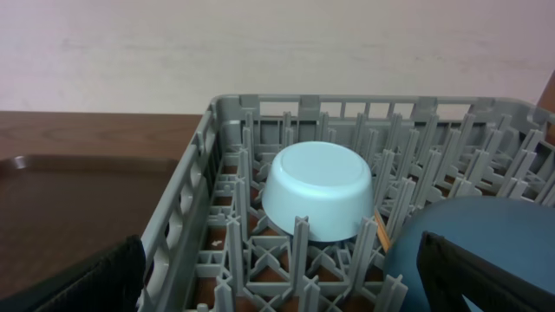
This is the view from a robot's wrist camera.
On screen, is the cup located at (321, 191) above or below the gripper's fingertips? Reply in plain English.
In the photo, the cup located at (321, 191) is above the gripper's fingertips.
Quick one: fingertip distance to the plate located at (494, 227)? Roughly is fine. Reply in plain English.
The plate located at (494, 227) sits 20 cm from the gripper's fingertips.
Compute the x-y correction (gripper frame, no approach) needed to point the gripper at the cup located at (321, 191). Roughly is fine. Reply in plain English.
The alignment correction needed for the cup located at (321, 191) in the gripper's frame is 4 cm right and 6 cm down.
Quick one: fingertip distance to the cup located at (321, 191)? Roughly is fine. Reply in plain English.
The cup located at (321, 191) sits 15 cm from the gripper's fingertips.
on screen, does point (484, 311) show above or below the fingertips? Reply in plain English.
In the image, point (484, 311) is below the fingertips.
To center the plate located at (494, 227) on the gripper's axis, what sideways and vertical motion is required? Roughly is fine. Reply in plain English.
The in-plane displacement from the gripper axis to the plate located at (494, 227) amounts to 16 cm right and 6 cm down.
